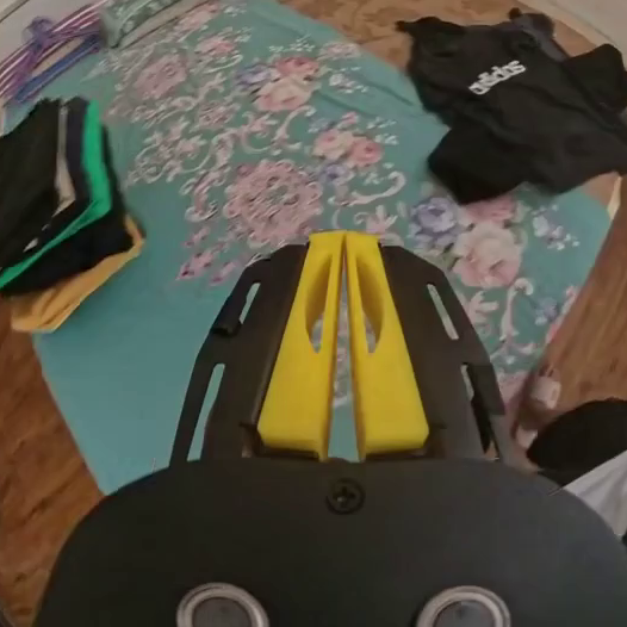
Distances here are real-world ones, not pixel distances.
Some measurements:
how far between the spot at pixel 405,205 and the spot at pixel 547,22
approx. 117.0 centimetres
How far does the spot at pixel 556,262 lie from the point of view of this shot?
approx. 56.8 centimetres
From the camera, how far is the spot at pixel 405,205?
approx. 64.7 centimetres
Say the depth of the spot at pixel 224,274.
approx. 66.0 centimetres
